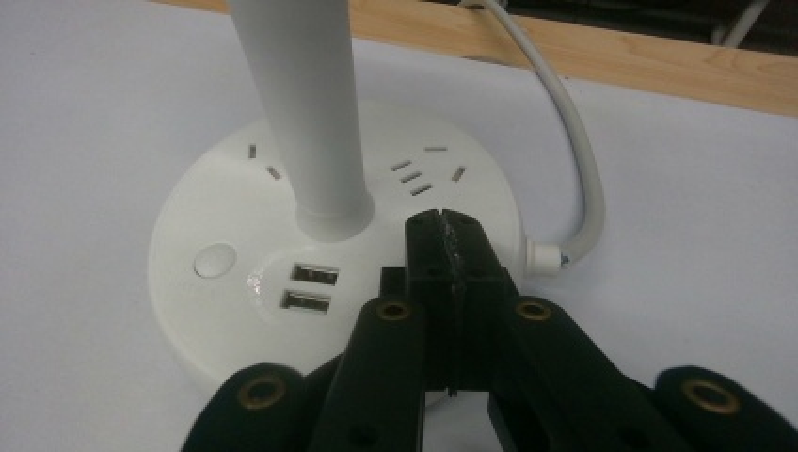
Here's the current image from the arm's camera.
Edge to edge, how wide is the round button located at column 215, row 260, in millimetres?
It's about 12 mm across.
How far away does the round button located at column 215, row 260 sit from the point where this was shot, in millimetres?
The round button located at column 215, row 260 sits about 121 mm away.
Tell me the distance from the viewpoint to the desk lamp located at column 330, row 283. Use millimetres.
The camera is 116 mm from the desk lamp located at column 330, row 283.
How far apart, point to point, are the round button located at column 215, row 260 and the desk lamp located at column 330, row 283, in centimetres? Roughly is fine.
It's about 4 cm.
